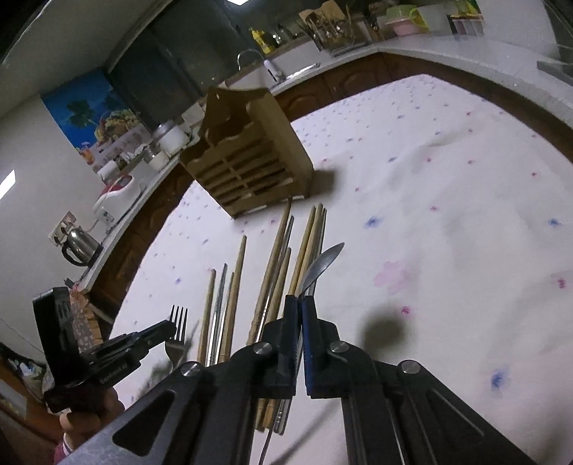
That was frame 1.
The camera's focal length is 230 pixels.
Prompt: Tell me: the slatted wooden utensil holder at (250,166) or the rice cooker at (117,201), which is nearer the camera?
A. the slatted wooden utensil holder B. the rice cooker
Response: A

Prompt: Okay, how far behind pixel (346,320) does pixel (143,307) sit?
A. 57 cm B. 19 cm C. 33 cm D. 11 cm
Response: B

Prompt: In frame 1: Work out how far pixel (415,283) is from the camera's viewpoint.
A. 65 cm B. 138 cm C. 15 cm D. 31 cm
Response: C

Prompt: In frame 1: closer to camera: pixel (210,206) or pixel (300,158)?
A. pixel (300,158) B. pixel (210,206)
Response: A

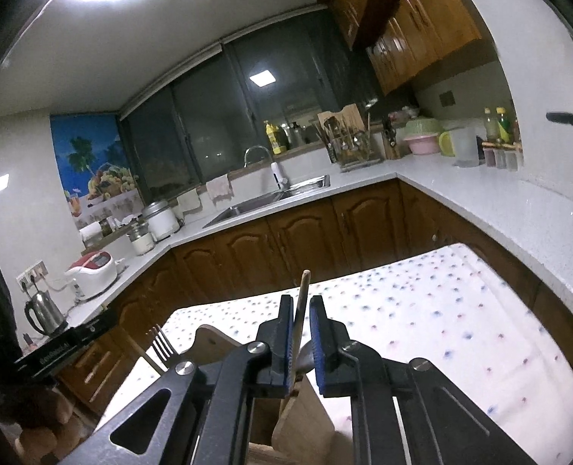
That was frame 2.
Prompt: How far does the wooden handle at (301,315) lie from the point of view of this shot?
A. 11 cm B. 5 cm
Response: A

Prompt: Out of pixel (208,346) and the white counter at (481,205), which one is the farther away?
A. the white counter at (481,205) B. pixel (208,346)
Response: A

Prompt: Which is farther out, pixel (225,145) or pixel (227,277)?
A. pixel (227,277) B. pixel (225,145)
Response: B

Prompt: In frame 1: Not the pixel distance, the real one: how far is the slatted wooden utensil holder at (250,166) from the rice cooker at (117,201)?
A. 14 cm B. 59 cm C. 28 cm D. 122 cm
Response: D

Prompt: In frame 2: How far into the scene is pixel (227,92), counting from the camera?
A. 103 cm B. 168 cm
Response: B

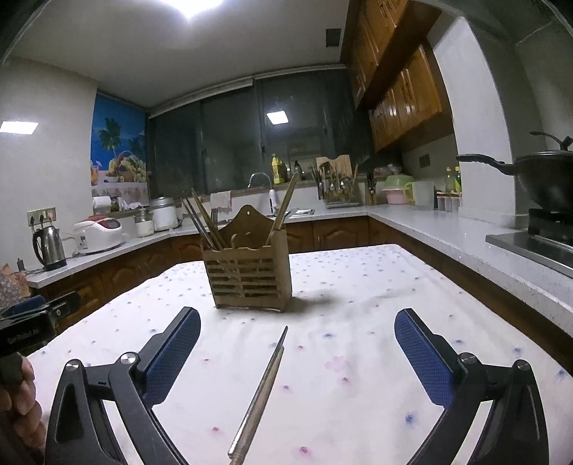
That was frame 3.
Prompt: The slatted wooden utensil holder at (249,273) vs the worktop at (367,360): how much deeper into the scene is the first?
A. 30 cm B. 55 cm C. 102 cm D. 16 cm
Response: D

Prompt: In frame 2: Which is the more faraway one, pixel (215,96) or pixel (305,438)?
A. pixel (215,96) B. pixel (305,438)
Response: A

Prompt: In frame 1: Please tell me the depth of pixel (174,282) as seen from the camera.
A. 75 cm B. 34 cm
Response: B

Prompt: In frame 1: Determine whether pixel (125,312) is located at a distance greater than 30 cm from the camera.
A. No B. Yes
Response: B

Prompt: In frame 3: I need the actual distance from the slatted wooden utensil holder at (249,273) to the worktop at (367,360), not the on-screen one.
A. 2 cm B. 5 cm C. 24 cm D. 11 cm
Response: C

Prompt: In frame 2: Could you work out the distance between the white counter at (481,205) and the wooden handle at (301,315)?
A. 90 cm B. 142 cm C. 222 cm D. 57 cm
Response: D

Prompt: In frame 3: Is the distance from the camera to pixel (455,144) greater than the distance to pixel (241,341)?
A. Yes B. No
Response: A

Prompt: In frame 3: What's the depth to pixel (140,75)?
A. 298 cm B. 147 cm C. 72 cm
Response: B

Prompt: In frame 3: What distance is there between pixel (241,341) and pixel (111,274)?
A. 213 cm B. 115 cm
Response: B

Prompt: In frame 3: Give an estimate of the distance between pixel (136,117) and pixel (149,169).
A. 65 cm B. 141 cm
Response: A

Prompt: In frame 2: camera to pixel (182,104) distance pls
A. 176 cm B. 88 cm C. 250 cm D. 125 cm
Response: A

